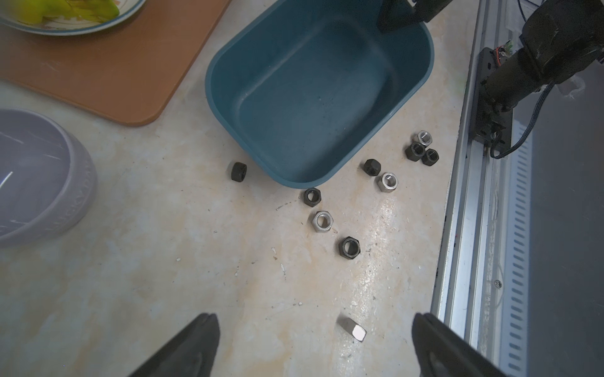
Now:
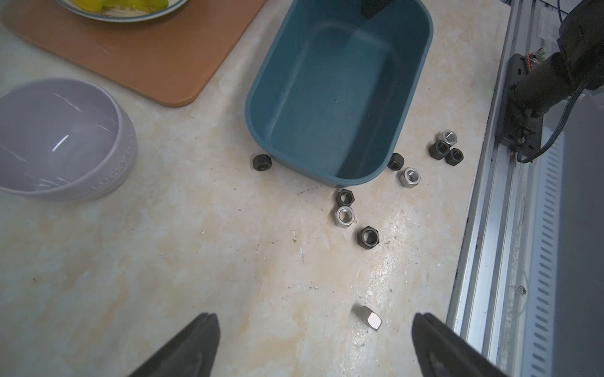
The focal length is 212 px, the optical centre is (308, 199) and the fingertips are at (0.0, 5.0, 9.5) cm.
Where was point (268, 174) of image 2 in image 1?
[244, 191]
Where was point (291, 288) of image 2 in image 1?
[275, 307]
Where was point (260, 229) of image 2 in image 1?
[239, 250]
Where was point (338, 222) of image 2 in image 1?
[317, 228]
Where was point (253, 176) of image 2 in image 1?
[228, 194]
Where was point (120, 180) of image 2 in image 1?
[79, 215]
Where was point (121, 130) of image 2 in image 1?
[74, 162]
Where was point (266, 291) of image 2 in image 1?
[249, 313]
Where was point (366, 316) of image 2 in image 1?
[351, 328]
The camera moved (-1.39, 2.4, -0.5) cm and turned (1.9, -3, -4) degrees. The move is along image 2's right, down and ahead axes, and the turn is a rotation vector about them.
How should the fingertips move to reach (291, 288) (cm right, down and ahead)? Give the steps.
In image 1: (275, 307)
Lens distortion: small
With the camera's turn undone = (275, 307) rotated by (-1.9, 3, 4) degrees = (278, 313)
Disparity in y = 313 - 288 = 25 px
Pixels from centre = 313 - 199 = 114 px
Depth = (focal length * move down - pixels from centre * move ahead) / disparity = (212 * 2.4 - 114 * (-0.5)) / 25 = (508.8 - (-57)) / 25 = 565.8 / 25 = 22.6 cm
Right of the camera ≈ -1.9 cm
Down from the camera ≈ 8.8 cm
Offset = (right, down, depth) - fingertips = (-1.9, 8.8, 22.6) - (0.0, 5.0, 9.5) = (-1.9, 3.8, 13.1) cm
If I closed now, would that point be between the fingertips? no
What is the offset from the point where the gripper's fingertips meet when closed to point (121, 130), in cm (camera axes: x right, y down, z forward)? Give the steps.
In image 1: (74, 162)
Lens distortion: small, but non-square pixels can throw off triangulation
Depth ≈ 19.7 cm
Right of the camera ≈ -17.5 cm
Down from the camera ≈ -6.1 cm
Offset = (right, down, depth) - fingertips = (-17.5, -6.1, 19.7) - (0.0, 5.0, 9.5) = (-17.5, -11.1, 10.2) cm
If I closed now, would that point be between the fingertips? no
